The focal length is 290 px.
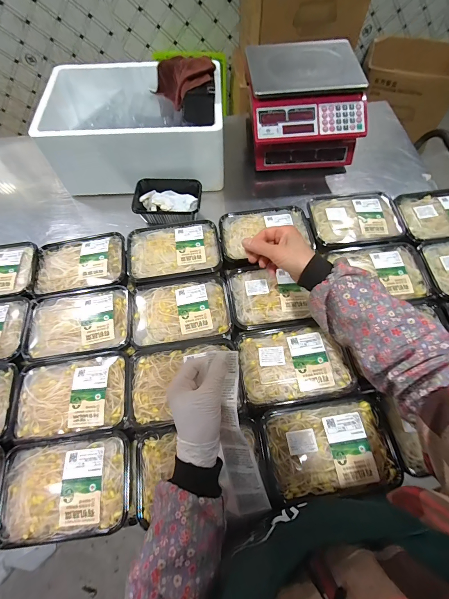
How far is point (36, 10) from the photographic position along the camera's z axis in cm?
151.9

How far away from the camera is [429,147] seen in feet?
6.29

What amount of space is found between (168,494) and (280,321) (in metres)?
0.31

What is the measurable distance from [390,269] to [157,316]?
440mm

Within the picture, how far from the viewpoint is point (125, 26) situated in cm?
160.7

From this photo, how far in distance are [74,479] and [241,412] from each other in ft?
0.81

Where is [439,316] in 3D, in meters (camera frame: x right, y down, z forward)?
(0.371, 0.029, 0.501)

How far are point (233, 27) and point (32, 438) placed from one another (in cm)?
217.9

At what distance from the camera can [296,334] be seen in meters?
0.50

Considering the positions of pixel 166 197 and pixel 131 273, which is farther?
pixel 166 197

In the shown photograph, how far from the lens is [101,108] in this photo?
906 millimetres

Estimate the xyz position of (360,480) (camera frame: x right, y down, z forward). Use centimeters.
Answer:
(18.5, 24.7, 39.6)

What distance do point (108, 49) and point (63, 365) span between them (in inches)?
78.94

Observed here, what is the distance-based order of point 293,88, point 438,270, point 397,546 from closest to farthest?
point 397,546
point 438,270
point 293,88

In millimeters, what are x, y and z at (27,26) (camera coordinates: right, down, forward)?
(-1057, -1465, 1563)

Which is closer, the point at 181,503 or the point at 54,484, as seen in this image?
the point at 181,503

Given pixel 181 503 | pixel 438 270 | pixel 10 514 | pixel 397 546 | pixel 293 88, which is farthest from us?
pixel 293 88

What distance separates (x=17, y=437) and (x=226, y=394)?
336 millimetres

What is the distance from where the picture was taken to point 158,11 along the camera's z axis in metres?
1.58

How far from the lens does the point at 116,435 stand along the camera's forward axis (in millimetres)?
429

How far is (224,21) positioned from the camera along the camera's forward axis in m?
1.65

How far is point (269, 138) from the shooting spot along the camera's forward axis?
768 millimetres

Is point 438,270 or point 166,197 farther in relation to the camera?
point 166,197
